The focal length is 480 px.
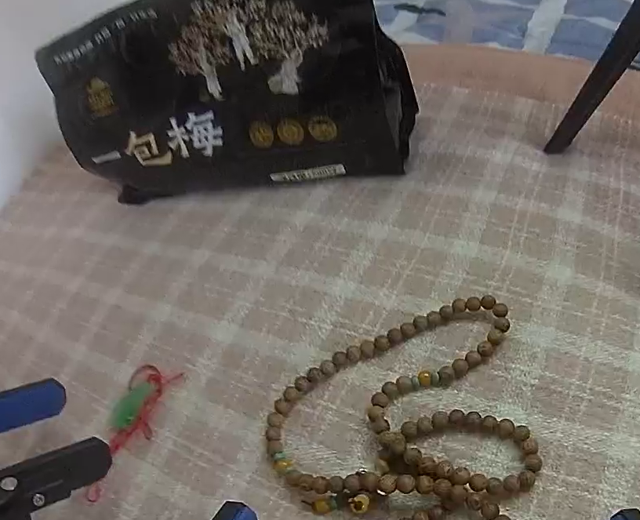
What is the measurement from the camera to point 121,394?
234 mm

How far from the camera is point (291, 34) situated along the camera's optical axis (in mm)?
238

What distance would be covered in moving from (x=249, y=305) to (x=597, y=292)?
0.564 ft

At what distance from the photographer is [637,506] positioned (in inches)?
5.09

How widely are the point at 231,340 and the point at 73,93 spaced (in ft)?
0.714

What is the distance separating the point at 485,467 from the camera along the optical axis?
159 mm

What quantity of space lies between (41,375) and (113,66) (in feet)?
0.637

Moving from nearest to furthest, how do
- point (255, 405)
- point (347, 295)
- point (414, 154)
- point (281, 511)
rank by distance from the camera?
point (281, 511) → point (255, 405) → point (347, 295) → point (414, 154)

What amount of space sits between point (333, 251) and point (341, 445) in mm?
108

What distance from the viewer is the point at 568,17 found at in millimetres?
468

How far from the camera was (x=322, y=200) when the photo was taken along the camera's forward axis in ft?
0.946

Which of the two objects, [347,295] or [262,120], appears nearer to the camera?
[347,295]

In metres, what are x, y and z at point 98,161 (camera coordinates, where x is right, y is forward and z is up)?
(-0.166, 0.329, 0.079)

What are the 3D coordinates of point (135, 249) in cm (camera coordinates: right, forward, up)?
(-12.6, 31.3, 1.2)

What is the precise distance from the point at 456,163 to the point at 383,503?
0.201 metres

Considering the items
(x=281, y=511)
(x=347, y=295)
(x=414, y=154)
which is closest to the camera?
(x=281, y=511)

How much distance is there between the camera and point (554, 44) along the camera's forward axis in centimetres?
41.7

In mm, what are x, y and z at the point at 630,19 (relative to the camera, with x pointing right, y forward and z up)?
(136, 178, 128)

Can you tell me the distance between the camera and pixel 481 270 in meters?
0.222

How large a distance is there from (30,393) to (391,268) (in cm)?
18.9

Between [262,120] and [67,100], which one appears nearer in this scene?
[262,120]

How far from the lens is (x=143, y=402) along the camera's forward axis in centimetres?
22.6

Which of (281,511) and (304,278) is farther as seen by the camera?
(304,278)
